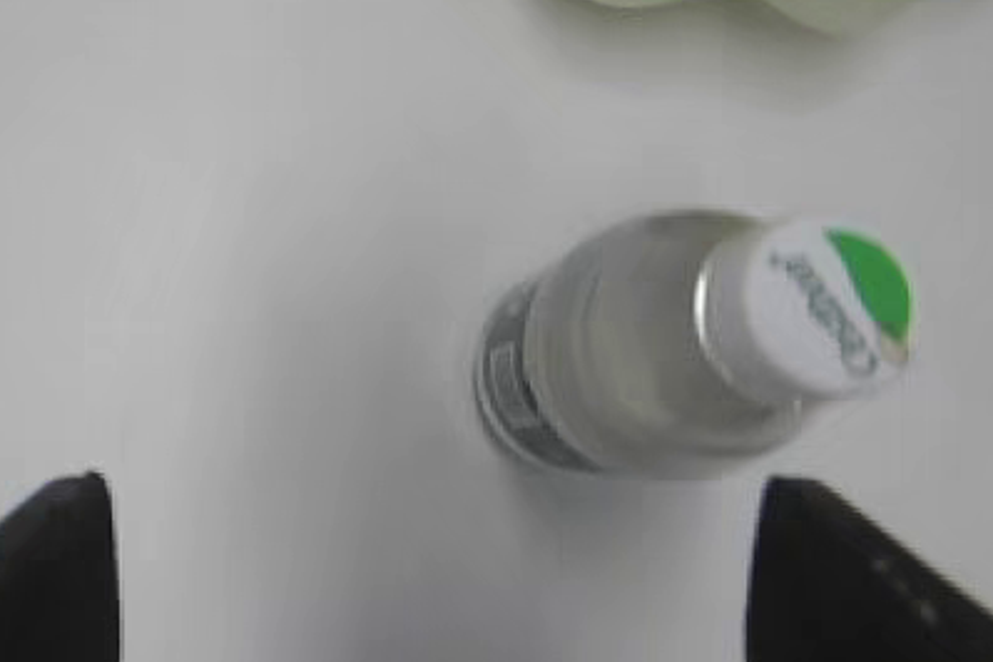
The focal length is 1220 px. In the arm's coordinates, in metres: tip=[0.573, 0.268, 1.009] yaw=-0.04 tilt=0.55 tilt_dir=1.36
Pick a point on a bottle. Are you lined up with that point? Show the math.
Bottle: at (688, 337)
Spot straight below the gripper: (331, 503)
Gap right in the picture ≈ 0.060 m
Gap up in the picture ≈ 0.034 m
Picture right, in the arm's axes = (cos(yaw), sin(yaw)) = (cos(-0.04), sin(-0.04)) = (0.999, -0.040)
Picture up, in the arm's axes = (-sin(yaw), cos(yaw)) = (0.040, 0.999)
Move = gap right × picture right + gap up × picture up = 0.060 × (0.999, -0.040) + 0.034 × (0.040, 0.999) = (0.061, 0.032) m
New position = tip + move = (0.573, 0.268) + (0.061, 0.032) = (0.634, 0.300) m
Distance to move = √(0.061² + 0.032²) = 0.069 m
Lined up (within 0.02 m)? 0.069 ≥ 0.02, so no
